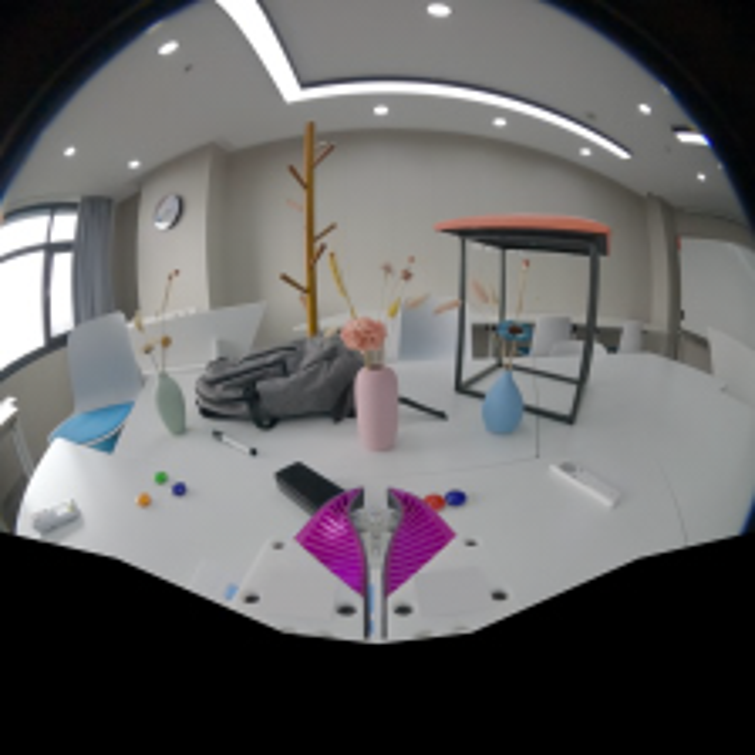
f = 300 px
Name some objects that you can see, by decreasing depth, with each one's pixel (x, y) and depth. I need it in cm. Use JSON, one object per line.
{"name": "white chair", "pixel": [547, 331], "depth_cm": 212.2}
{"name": "wall clock", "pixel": [166, 217], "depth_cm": 193.1}
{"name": "white chair", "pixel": [423, 331], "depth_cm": 159.3}
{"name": "white chair", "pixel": [230, 331], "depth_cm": 148.9}
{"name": "white chair", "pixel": [564, 348], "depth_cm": 123.6}
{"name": "wooden coat rack", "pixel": [315, 244], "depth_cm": 111.0}
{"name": "gray backpack", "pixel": [308, 375], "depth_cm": 64.0}
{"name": "blue vase", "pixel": [503, 402], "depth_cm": 55.0}
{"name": "green vase", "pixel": [170, 402], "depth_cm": 54.8}
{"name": "pink vase", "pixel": [375, 389], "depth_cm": 50.5}
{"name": "white remote control", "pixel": [567, 470], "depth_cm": 40.6}
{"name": "small colored ball", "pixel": [456, 497], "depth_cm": 38.8}
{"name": "small colored ball", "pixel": [433, 500], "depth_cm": 38.7}

